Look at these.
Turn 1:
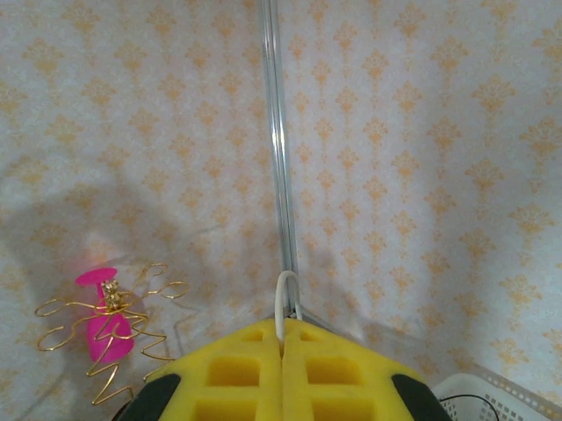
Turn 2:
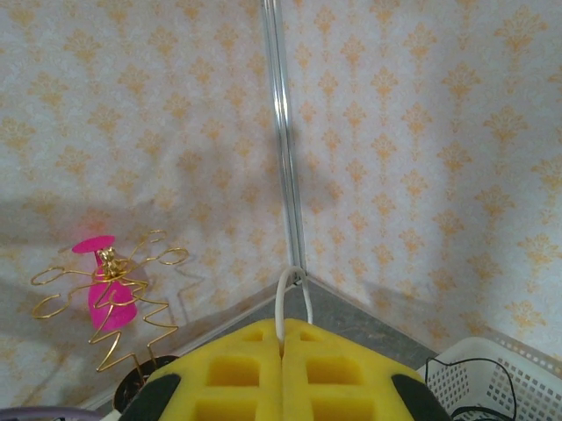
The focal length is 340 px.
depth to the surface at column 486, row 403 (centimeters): 58.4
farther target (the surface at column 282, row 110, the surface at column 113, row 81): surface at column 282, row 110
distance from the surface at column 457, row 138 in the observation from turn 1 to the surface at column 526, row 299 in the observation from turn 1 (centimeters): 28.3
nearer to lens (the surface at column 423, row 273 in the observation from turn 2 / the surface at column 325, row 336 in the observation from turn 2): surface at column 325, row 336 in the observation from turn 2
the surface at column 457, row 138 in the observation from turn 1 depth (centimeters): 56.5
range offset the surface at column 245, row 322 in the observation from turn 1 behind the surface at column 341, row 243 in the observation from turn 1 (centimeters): 12.8
